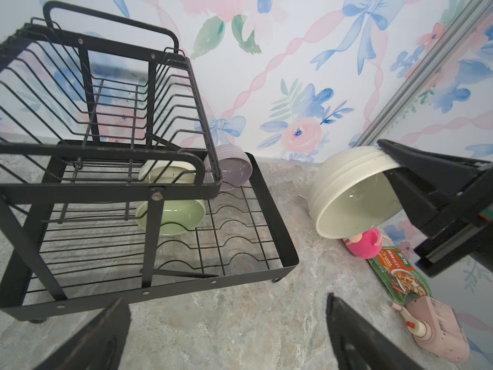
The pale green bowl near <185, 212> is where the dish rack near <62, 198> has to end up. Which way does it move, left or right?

Right

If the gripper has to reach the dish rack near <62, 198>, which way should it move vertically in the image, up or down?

Up

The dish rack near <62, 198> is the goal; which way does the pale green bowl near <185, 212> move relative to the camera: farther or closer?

Closer

